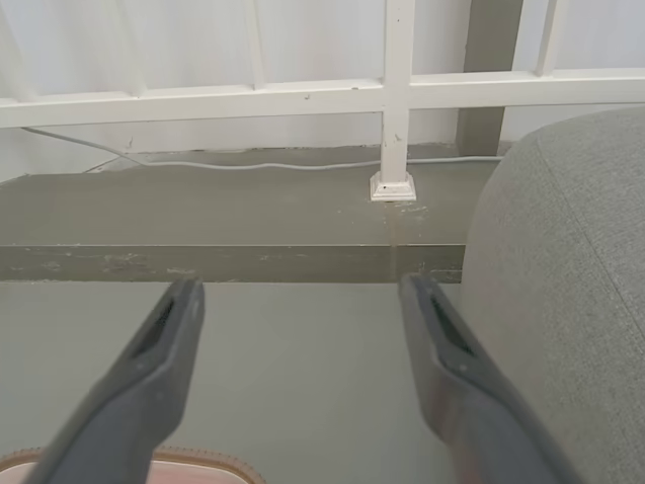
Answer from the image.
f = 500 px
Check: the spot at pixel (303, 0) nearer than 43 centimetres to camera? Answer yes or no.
no

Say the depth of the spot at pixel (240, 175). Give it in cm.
Roughly 92.4 centimetres from the viewpoint.

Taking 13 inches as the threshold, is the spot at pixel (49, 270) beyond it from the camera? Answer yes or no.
yes

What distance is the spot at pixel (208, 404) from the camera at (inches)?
Its depth is about 23.8 inches.

